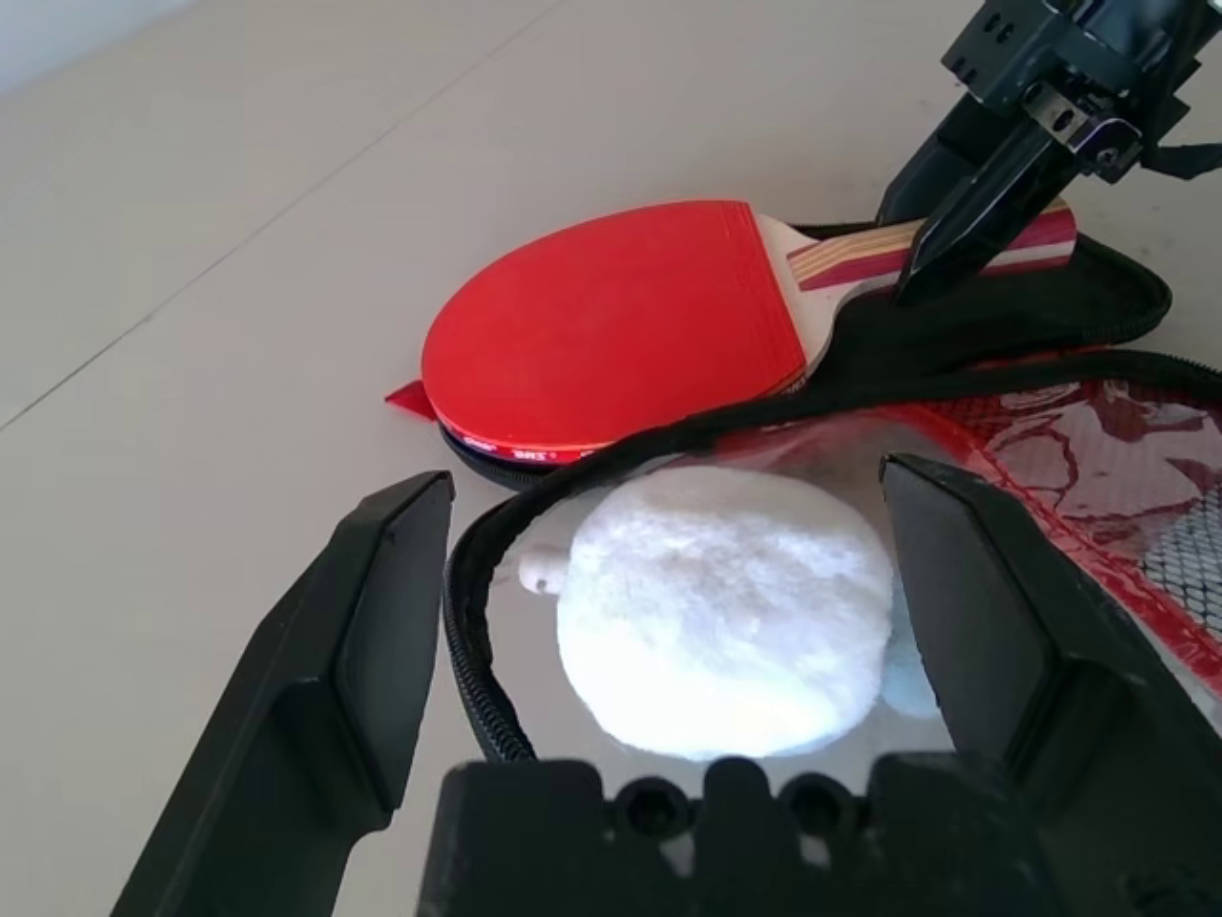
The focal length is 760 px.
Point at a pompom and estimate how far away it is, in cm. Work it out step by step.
Location: (726, 610)
Edge pixels: (686, 466), (767, 757)
Size in pixels = √((767 - 686)² + (757 - 466)²) = 302 px
True size ≈ 7.6 cm
Distance = focal length · true size / size in pixels = 760 · 7.6 / 302 = 19.1 cm
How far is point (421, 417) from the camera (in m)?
0.323
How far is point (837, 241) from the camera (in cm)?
30.8
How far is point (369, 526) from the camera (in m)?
0.099
